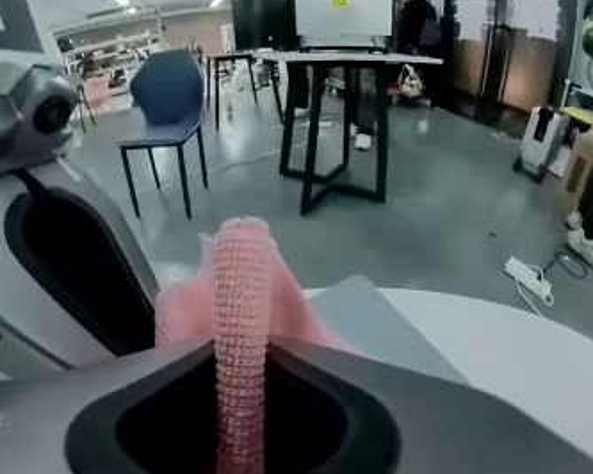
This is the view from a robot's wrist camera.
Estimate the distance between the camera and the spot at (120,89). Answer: I'd estimate 3.54 m.
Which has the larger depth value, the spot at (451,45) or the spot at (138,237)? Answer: It's the spot at (451,45).
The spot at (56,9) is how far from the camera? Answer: Around 2.34 m.
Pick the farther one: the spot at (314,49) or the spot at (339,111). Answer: The spot at (339,111) sits farther back.
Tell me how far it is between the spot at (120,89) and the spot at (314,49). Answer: I'd say 4.30 m.
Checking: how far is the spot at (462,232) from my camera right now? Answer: It's 1.39 m away.
